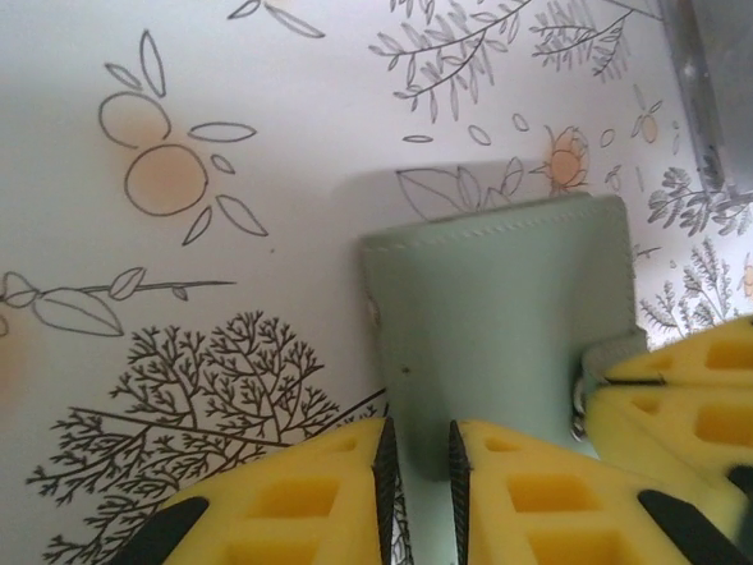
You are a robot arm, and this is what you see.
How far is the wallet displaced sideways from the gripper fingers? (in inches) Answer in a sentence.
The off-center distance of the wallet from the gripper centerline is 0.6 in right.
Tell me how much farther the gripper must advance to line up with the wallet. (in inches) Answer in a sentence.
To be level with the wallet, the gripper must still advance 0.8 in.
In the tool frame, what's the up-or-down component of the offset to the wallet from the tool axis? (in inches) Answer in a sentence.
In the eye-in-hand camera, the up/down gap between the gripper's aim and the wallet is 0.7 in up.
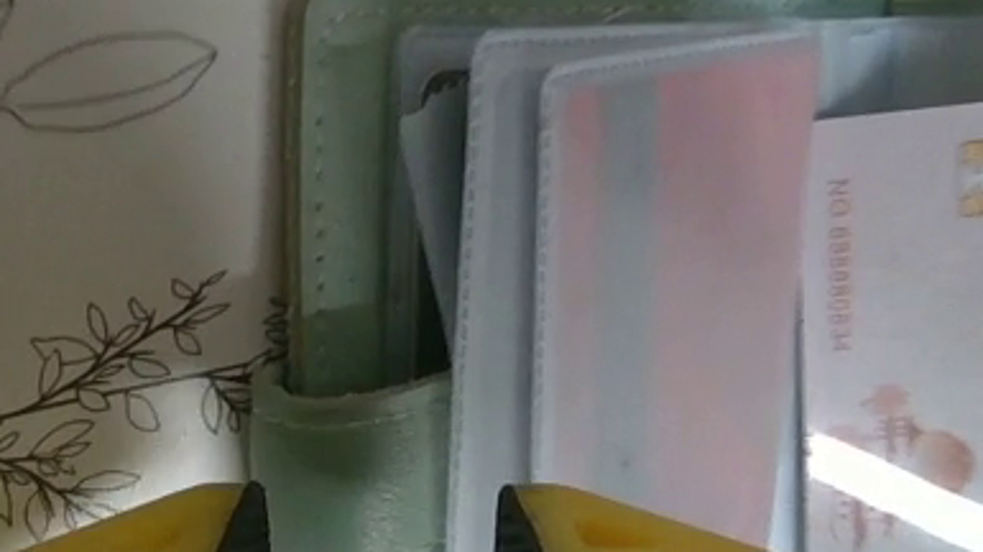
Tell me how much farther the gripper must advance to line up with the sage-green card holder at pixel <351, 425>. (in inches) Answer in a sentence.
To be level with the sage-green card holder, the gripper must still advance 0.4 in.
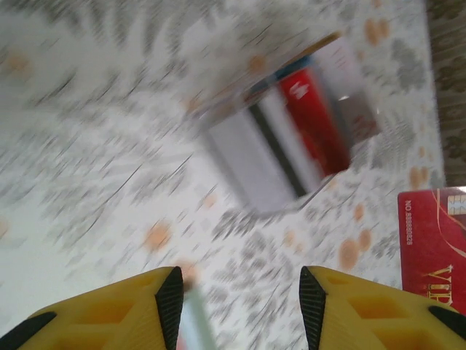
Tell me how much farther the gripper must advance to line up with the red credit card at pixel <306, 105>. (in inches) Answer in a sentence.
To be level with the red credit card at pixel <306, 105>, the gripper must still advance 5.7 in.
